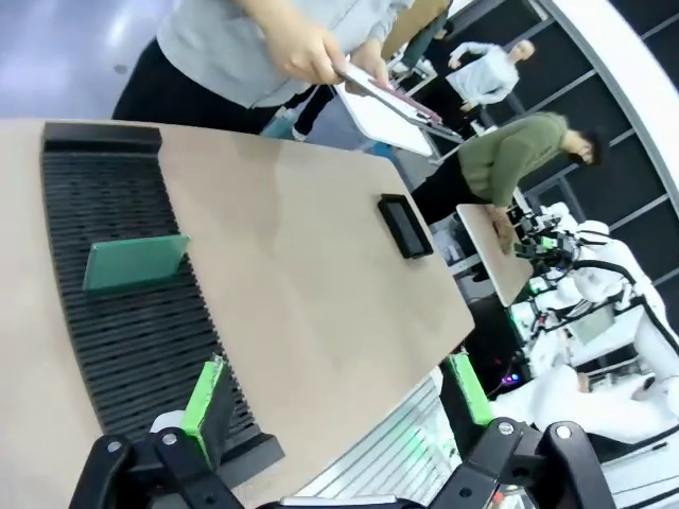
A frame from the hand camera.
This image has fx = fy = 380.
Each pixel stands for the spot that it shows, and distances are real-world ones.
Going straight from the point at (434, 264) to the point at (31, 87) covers 181 centimetres.
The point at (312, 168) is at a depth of 84 centimetres.
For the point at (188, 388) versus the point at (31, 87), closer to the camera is the point at (188, 388).
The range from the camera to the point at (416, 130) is 164 centimetres.
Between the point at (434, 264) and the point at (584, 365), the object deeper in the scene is the point at (584, 365).
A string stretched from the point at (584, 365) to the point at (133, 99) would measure 528 centimetres.
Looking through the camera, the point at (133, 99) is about 67 centimetres away.
